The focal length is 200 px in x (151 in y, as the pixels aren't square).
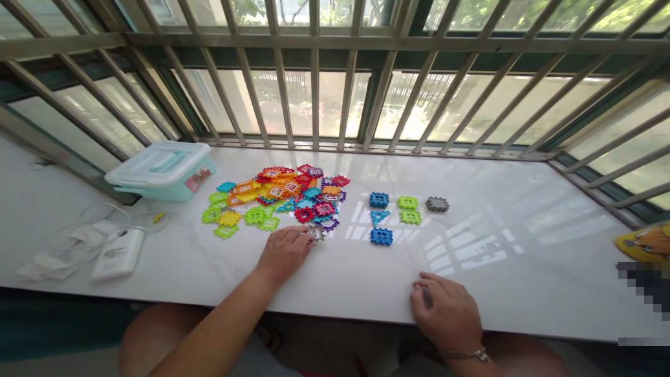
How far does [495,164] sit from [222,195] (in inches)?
40.11

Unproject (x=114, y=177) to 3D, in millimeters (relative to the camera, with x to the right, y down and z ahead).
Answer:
(-561, -38, 468)

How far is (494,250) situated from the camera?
1.126m

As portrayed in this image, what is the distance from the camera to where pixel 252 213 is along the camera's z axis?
0.539 meters

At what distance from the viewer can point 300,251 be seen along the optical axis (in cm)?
40.7

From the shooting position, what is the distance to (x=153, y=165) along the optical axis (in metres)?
0.527

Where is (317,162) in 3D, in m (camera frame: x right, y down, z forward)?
(-0.078, -0.152, 0.870)

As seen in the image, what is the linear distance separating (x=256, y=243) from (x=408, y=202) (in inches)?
17.56

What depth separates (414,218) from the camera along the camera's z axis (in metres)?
0.570

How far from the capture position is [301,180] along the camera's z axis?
0.644m

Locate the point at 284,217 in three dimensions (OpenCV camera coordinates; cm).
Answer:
(-14.3, 10.6, 54.6)

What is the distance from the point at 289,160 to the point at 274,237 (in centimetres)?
53.0

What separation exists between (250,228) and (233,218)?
6.6 centimetres

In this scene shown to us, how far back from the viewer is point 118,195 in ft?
1.776

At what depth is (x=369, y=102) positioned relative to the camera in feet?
2.290

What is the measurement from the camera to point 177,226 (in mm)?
509
